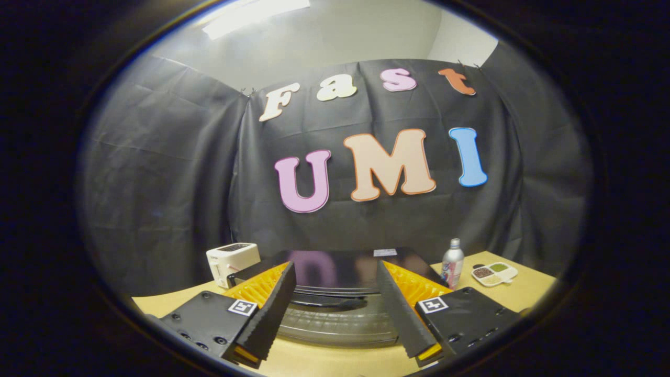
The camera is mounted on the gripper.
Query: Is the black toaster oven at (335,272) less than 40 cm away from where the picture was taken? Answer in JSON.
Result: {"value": true}
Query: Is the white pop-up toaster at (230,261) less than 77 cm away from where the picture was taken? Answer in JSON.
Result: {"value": true}
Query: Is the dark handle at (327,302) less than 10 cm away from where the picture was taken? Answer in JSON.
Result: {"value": false}
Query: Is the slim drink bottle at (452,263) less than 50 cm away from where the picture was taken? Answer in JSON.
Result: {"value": true}
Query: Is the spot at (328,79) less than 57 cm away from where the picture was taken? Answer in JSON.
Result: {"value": false}
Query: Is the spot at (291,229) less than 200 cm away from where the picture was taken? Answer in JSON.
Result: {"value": true}
